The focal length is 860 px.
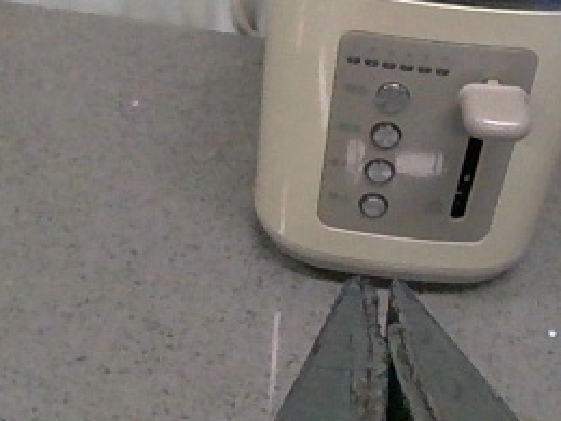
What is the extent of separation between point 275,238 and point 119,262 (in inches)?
3.31

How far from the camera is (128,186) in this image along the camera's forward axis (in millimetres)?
509

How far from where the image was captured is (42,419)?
0.38m

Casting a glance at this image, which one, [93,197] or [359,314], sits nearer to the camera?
[359,314]

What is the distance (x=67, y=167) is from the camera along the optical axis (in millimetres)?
521

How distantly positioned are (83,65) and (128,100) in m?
0.06

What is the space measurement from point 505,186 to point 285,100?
111 mm

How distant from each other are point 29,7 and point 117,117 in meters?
0.18

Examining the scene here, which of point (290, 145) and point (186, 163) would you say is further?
point (186, 163)

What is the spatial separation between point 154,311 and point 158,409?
0.192 ft

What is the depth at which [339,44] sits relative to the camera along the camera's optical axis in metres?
0.36

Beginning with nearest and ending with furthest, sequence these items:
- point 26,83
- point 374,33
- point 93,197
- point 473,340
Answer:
point 374,33 → point 473,340 → point 93,197 → point 26,83

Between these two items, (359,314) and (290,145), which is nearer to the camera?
(359,314)

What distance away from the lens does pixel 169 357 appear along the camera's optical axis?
16.30 inches

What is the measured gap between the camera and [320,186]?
410 mm

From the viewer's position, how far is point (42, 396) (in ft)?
1.29

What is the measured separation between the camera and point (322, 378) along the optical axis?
0.266ft

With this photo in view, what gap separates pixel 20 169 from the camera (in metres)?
0.52

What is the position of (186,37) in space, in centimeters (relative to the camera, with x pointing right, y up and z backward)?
(-7.2, 13.2, -65.2)

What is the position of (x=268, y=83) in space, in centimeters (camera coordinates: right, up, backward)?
(-0.6, 6.0, -40.4)

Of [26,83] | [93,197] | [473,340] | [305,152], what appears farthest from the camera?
[26,83]

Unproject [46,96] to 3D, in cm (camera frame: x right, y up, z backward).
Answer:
(-15.8, 7.8, -57.8)

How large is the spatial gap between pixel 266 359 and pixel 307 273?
6.4 cm
